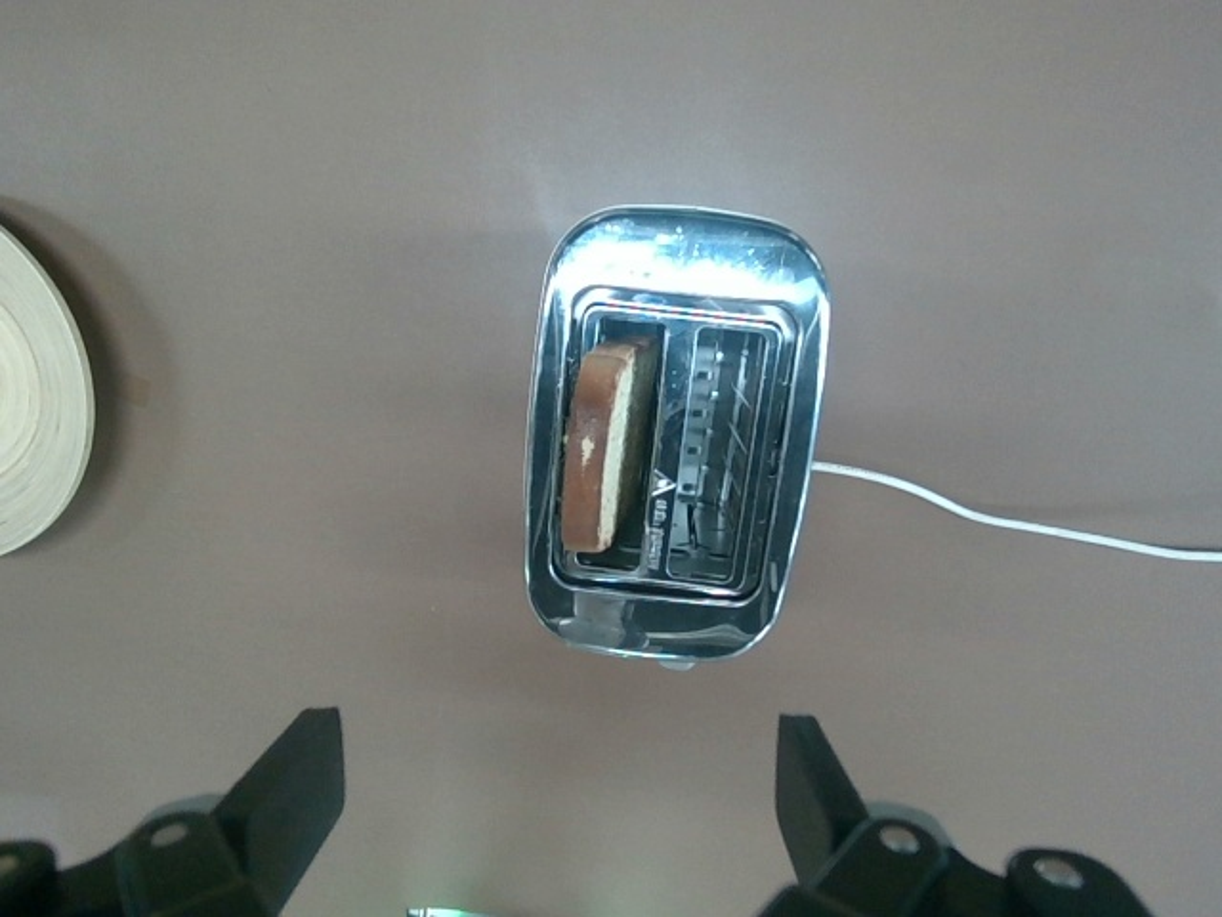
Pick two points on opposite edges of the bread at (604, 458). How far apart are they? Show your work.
True size ≈ 10.7 cm
Edge pixels: (594, 551), (618, 340)
Size in the image = sqrt((618 - 594)^2 + (551 - 340)^2) = 212 px
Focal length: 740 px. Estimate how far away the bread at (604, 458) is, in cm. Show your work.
Distance = focal length * true size / size in the image = 740 * 10.7 / 212 = 37.3 cm
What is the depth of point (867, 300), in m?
0.55
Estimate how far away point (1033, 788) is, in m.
0.63
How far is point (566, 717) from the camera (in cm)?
64.0
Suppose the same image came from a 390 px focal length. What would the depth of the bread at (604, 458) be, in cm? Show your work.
Distance = focal length * true size / size in the image = 390 * 10.7 / 212 = 19.7 cm
